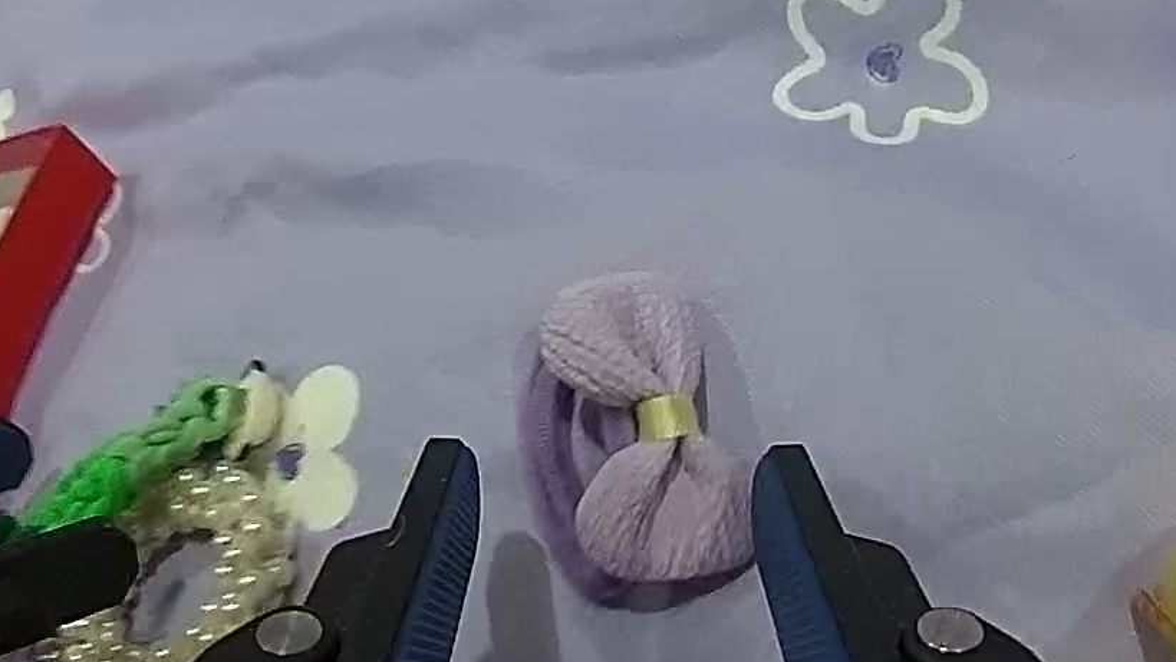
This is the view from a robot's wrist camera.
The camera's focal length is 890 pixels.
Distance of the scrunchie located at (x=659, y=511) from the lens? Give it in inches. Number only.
4.9
